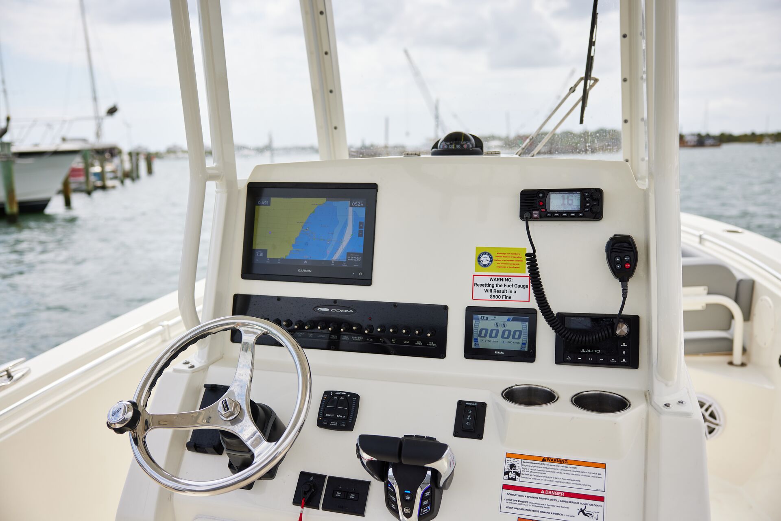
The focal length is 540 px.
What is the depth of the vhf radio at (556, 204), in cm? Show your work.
Endpoints: (519, 204), (603, 204)
Actual span ≈ 21.1 cm
Span in the image = 603 - 519 = 84 px
Depth = focal length × actual span / span in the image = 540 × 21.1 / 84 = 135.6 cm
